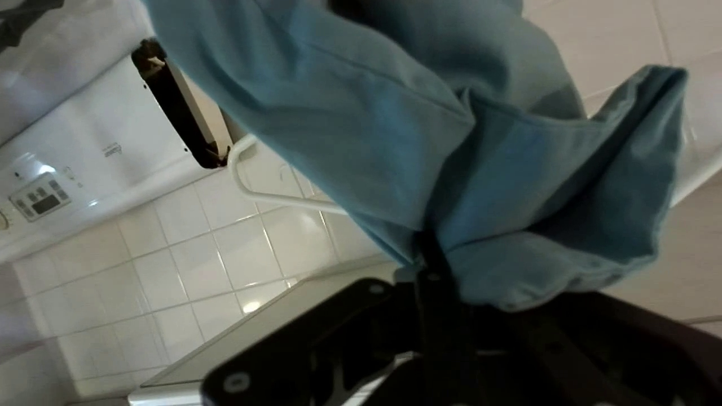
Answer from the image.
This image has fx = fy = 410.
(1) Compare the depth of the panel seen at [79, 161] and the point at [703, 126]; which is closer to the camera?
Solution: The point at [703, 126] is in front.
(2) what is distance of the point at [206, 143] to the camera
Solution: Estimated at 0.591m.
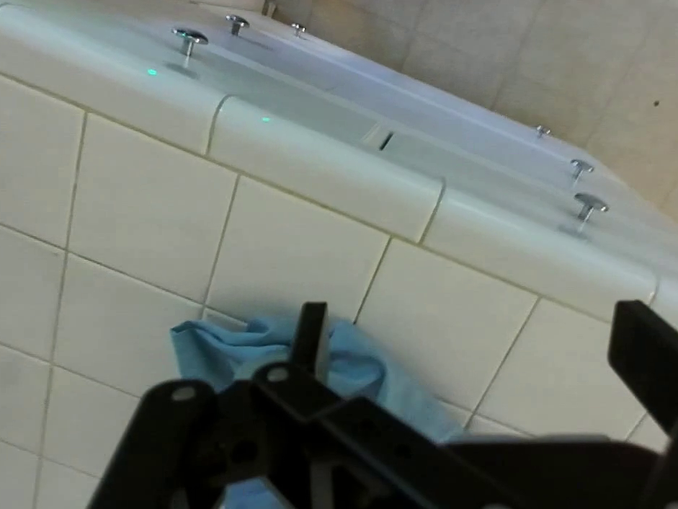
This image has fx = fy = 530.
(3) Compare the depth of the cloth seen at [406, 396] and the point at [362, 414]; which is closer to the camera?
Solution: The point at [362, 414] is in front.
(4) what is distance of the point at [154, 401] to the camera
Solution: Estimated at 0.107m.
